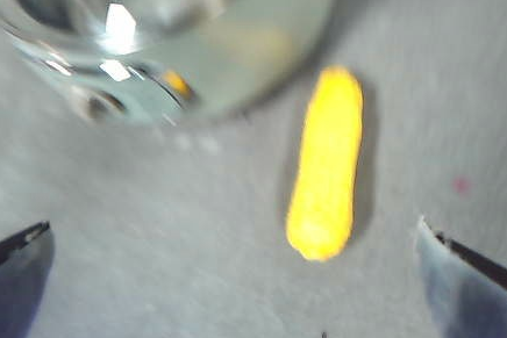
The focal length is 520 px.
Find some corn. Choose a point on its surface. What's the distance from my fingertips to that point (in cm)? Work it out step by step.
Where the fingertips would meet: pixel (249, 261), depth ≈ 12.3 cm
Corn: pixel (328, 162), depth ≈ 35.5 cm
Forward = object depth − fingertip depth = 35.5 − 12.3 = 23.2 cm
Right of the fingertips ≈ 5.5 cm
Down from the fingertips ≈ -1.1 cm
Distance = √(forward² + right² + down²) = √(23.2² + 5.5² + (-1.1)²) = 23.9 cm
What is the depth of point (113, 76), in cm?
31.5
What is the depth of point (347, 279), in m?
0.35
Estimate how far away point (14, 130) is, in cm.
46.1
